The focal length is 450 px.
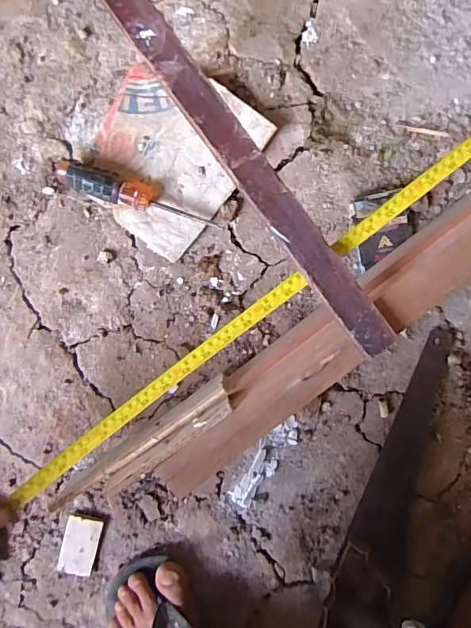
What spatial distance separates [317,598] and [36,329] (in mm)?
492

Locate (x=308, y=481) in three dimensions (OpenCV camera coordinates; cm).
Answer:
(9.4, 21.4, 57.5)

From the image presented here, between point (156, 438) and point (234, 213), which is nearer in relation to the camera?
point (156, 438)

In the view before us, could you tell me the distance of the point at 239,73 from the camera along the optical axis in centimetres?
53.4

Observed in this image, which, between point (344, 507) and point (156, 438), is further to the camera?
point (344, 507)

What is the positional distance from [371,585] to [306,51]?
0.655 m

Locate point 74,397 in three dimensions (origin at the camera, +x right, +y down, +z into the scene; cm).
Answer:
(-19.7, 10.2, 55.2)

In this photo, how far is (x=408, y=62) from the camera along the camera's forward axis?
0.550 metres

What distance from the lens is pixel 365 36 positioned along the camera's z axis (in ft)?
1.783

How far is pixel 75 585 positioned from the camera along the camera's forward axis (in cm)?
57.2

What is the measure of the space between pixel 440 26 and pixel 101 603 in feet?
2.731

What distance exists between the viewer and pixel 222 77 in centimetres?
53.4

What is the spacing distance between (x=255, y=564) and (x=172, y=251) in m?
0.412

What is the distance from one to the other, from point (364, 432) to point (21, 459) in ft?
1.424

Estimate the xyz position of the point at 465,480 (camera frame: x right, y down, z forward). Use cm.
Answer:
(30.1, 21.7, 58.8)

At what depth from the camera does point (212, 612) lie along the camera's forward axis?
1.862 ft

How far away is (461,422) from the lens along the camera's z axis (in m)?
0.580

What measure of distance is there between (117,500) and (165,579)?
0.355 ft

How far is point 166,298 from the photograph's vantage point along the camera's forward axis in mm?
555

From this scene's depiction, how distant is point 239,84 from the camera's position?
0.537 m
